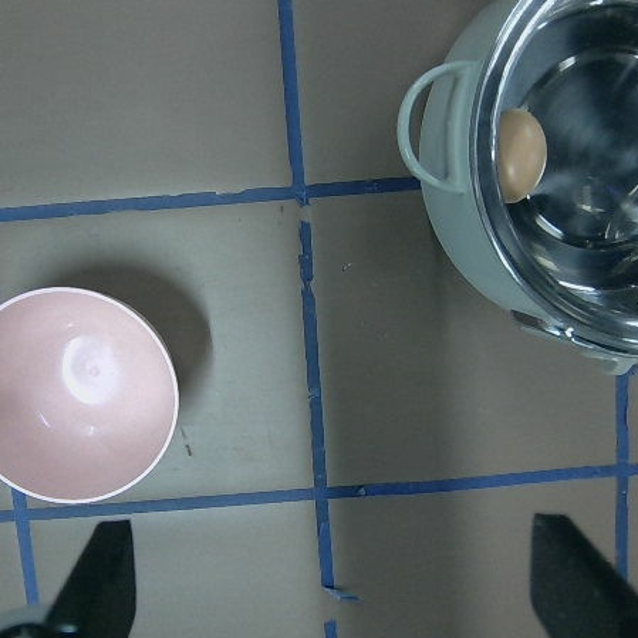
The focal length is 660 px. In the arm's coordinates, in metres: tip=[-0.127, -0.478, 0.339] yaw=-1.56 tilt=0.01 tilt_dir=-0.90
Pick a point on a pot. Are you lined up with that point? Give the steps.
Pot: at (606, 262)
Where the gripper would land: (291, 327)
Error right in the picture ~ 0.217 m
Error up in the picture ~ 0.049 m
Picture right, in the arm's axes = (cos(yaw), sin(yaw)) = (cos(-1.56), sin(-1.56)) = (0.011, -1.000)
Picture up, in the arm's axes = (-sin(yaw), cos(yaw)) = (1.000, 0.011)
Move = error right * picture right + error up * picture up = 0.217 * (0.011, -1.000) + 0.049 * (1.000, 0.011) = (0.051, -0.216) m
Goal = tip + move = (-0.127, -0.478) + (0.051, -0.216) = (-0.076, -0.694) m
Distance to move = sqrt(0.051**2 + (-0.216)**2) = 0.222 m
Lined up (within 0.02 m)? 0.222 >= 0.02, so no
